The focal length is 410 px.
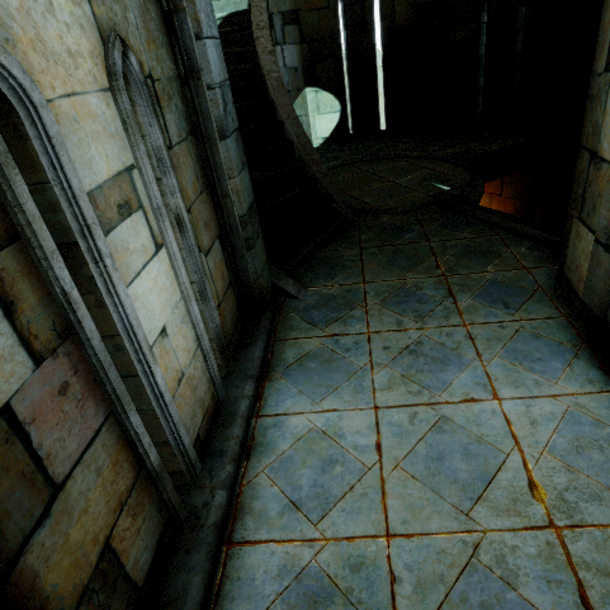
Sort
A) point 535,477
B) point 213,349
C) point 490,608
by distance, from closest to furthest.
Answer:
point 490,608
point 535,477
point 213,349

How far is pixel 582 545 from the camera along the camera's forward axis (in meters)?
2.22

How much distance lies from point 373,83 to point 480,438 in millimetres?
10540

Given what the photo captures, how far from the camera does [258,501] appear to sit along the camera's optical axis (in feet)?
9.14

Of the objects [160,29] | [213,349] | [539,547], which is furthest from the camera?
[213,349]

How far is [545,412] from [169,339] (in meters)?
2.68

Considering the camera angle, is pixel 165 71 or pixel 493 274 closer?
pixel 165 71

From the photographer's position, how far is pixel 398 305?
4297mm

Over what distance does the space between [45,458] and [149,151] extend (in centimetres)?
178

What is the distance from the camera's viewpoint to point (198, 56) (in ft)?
10.0

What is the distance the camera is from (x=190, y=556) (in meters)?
2.44

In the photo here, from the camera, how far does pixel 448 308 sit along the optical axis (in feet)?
13.5

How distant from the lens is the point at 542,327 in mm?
3644

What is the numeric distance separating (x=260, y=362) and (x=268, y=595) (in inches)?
69.0

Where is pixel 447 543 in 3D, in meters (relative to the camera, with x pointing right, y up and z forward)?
(0.81, -1.33, 2.37)

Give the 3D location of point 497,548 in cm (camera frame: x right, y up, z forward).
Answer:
(107, -132, 229)

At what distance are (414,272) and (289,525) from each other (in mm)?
3125

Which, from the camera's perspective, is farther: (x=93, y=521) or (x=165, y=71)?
(x=165, y=71)

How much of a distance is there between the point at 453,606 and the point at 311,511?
907 mm

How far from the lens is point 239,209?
149 inches

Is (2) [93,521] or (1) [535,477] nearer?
(2) [93,521]

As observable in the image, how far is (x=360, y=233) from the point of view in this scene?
5918 millimetres

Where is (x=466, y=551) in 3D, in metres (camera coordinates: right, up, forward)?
(0.90, -1.34, 2.31)
